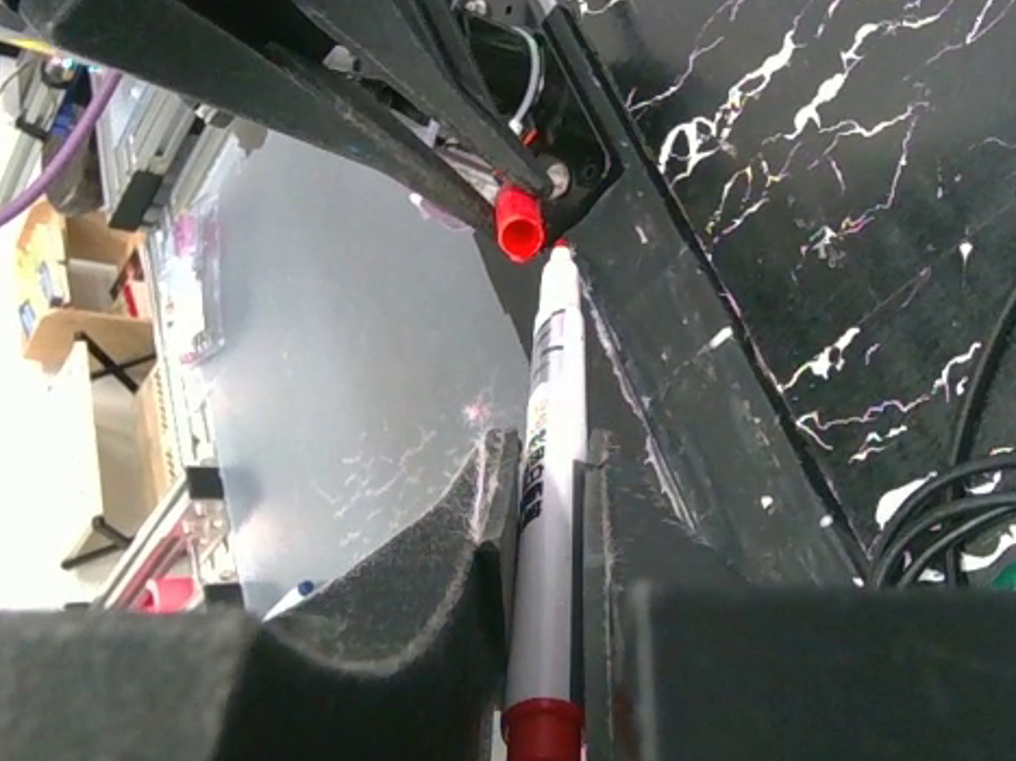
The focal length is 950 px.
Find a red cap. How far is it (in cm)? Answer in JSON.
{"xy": [521, 211], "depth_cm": 23.9}
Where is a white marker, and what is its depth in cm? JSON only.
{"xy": [551, 701], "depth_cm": 4.7}
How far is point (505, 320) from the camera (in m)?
0.54
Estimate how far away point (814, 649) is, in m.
0.03
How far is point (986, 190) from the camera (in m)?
0.35
